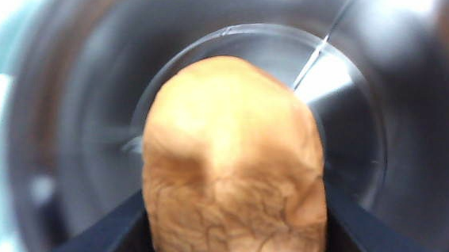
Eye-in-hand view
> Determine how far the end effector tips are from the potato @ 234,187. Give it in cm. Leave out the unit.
4.6
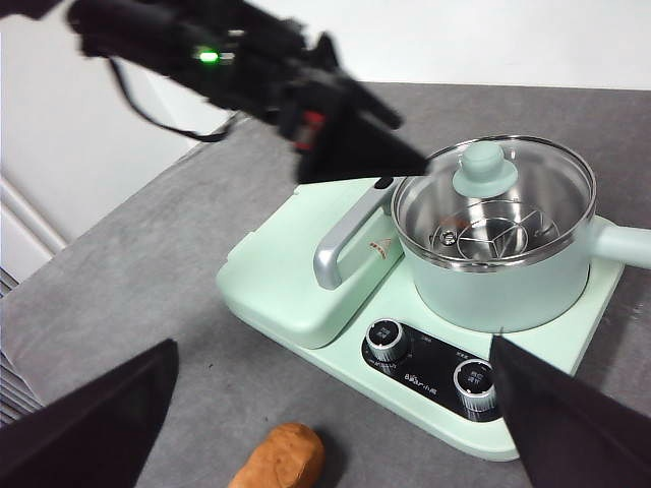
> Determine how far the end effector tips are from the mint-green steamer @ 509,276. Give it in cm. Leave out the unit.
24.5
